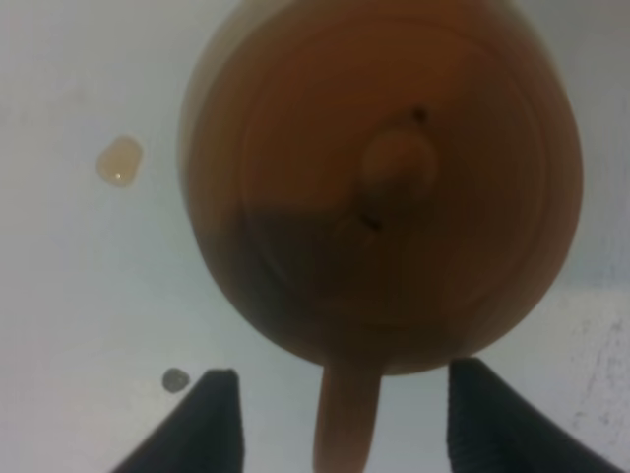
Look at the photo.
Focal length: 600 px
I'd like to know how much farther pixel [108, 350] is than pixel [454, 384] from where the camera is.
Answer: 9.0 cm, approximately.
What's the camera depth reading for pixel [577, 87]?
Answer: Roughly 18.1 cm from the viewpoint.
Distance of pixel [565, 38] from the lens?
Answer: 17.8 cm, roughly.
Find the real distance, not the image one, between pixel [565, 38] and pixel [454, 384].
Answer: Looks like 11.9 cm.
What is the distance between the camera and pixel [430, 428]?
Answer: The camera is 20.7 cm from pixel [430, 428].
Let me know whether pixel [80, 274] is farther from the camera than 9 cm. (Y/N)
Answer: Y
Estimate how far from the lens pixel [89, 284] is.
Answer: Estimated at 19.6 cm.
